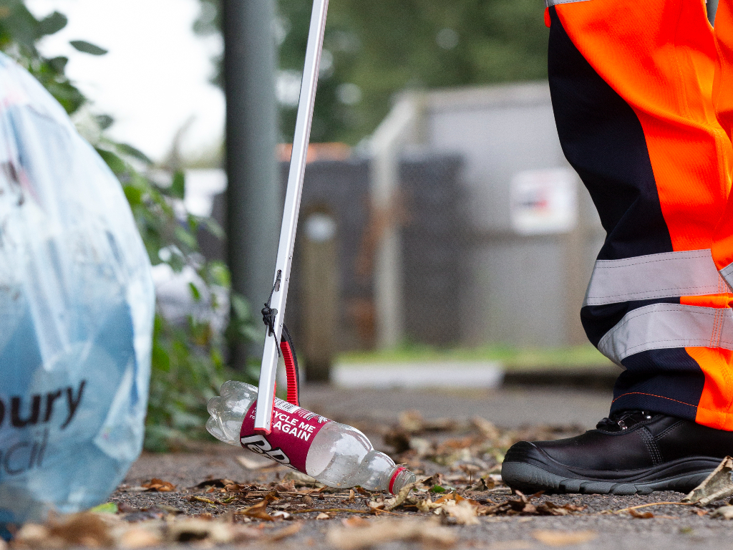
Input: how wide the clear plastic bottle seen at (322, 451) is, in m? Return JSON.
Output: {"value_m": 0.06}
Input: Does the red bottle label seen at (283, 434) measure wider than 0.04 metres across? Return JSON.
Output: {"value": true}
Input: Ignore everything else; how wide is the grey reflective stripe seen at (654, 278), in m? Return JSON.
Output: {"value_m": 0.04}
Input: how long is the clear plastic bottle seen at (322, 451)
(in m) Return JSON.
Output: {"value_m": 0.23}
